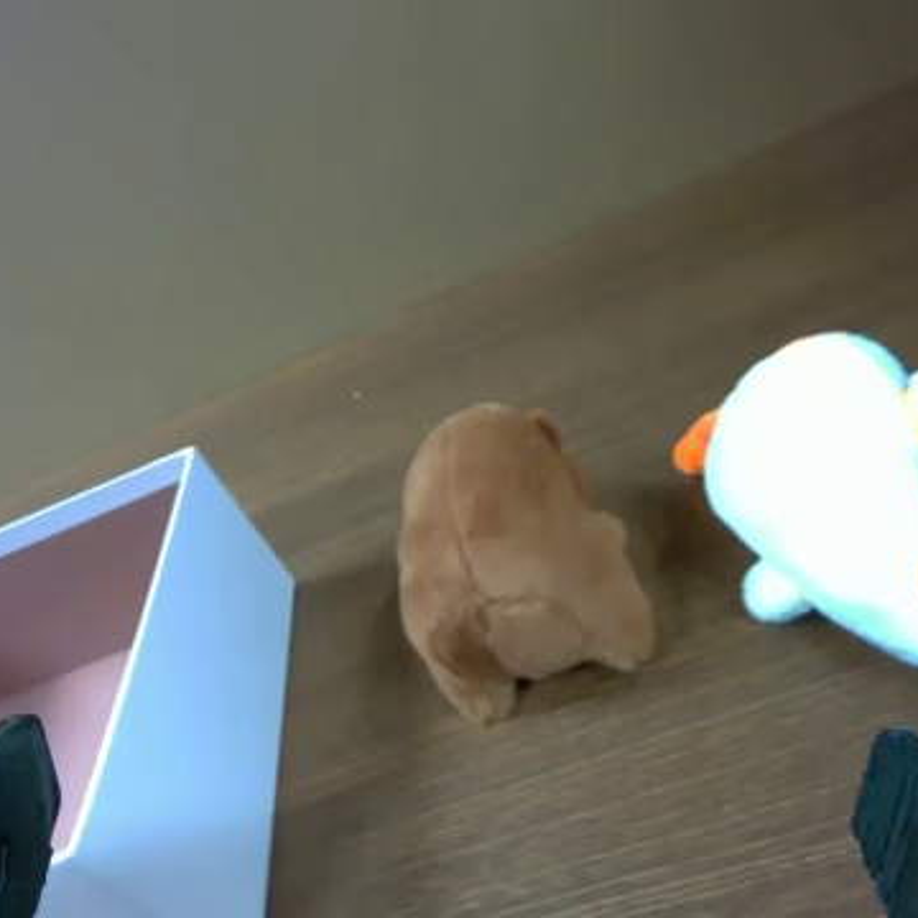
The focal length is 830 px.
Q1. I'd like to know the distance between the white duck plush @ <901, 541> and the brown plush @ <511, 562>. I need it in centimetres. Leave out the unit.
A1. 11.4

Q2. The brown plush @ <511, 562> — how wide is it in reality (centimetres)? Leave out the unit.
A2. 8.1

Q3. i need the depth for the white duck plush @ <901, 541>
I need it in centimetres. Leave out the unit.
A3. 23.8

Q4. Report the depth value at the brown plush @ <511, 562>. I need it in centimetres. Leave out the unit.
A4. 26.0

